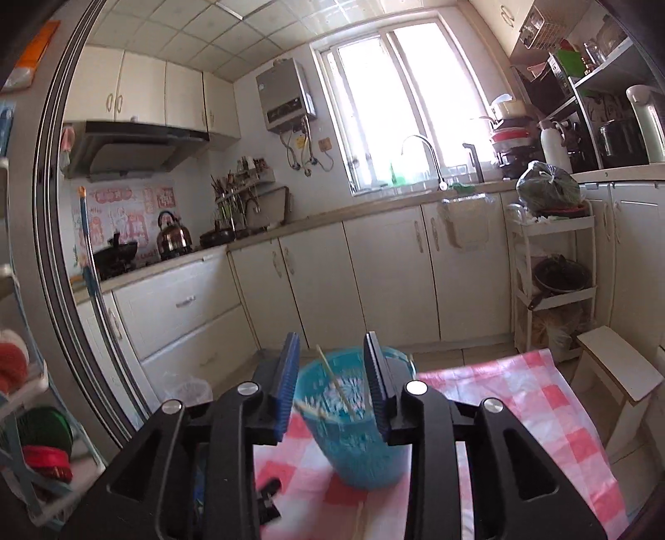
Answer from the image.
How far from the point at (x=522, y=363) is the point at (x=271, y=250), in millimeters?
1273 mm
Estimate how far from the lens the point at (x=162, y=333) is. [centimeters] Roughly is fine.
99 cm
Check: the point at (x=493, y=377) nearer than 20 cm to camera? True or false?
false
